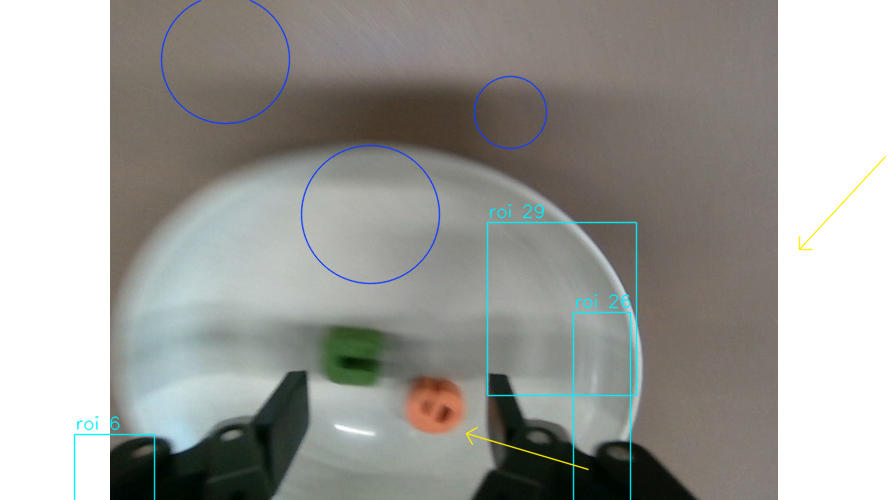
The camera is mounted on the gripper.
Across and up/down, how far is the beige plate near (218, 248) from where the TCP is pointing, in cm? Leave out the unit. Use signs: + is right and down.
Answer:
[-6.5, -5.7]
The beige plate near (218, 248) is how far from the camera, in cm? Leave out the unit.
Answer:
15.3
